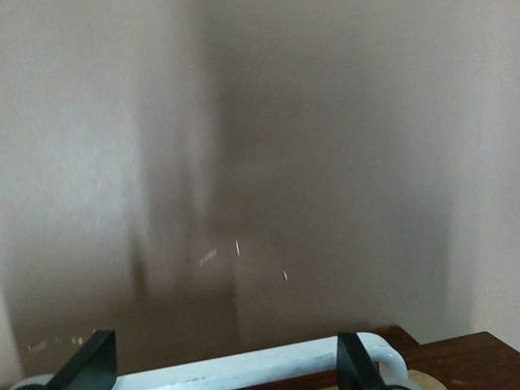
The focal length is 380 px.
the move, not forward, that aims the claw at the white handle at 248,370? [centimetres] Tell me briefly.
The offset is 1 cm to the right and 1 cm down.
